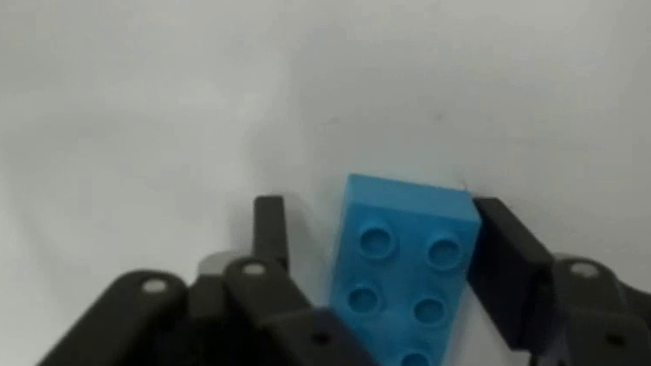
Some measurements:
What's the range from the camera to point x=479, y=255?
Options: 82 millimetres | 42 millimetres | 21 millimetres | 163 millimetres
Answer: 163 millimetres
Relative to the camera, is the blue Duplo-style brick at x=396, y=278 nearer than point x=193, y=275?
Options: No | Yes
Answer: Yes
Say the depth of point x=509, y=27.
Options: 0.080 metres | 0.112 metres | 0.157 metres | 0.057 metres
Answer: 0.157 metres
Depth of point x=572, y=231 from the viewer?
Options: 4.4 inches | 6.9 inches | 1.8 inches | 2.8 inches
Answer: 6.9 inches
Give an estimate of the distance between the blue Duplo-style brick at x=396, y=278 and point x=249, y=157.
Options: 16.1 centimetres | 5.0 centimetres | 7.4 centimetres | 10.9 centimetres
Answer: 5.0 centimetres
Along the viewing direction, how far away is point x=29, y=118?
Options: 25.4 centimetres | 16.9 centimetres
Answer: 16.9 centimetres
